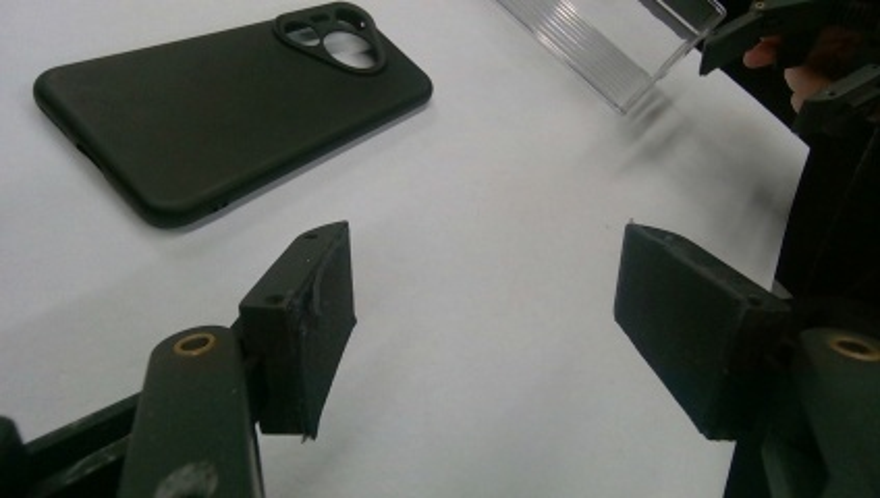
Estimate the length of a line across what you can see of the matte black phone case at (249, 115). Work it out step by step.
Real size ≈ 16.2 cm
Edges: (87, 153), (425, 74)
Apparent size = sqrt((425 - 87)^2 + (153 - 74)^2) = 347 px
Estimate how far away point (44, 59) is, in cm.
17.5
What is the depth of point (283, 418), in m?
0.074
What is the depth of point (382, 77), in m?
0.236
